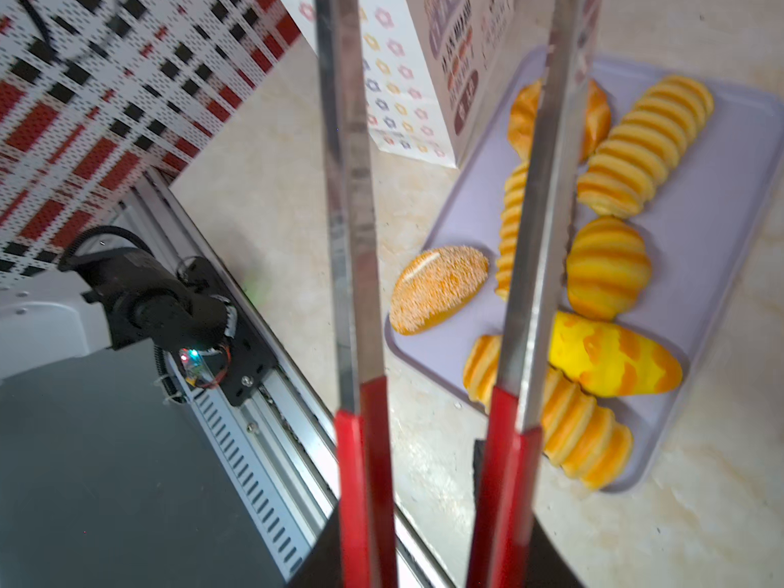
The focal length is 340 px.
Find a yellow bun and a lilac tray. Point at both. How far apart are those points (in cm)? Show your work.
Yellow bun: pixel (439, 282), depth ≈ 31.9 cm
Lilac tray: pixel (695, 223), depth ≈ 32.0 cm
Offset in the image plane ≈ 24.6 cm
Depth offset = 32.0 − 31.9 = 0.1 cm
Distance = √(offset in the image plane² + depth offset²) = √(24.6² + 0.1²) = 24.6 cm
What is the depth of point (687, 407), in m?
0.290
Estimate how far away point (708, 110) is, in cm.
31.5
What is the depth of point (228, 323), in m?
0.416
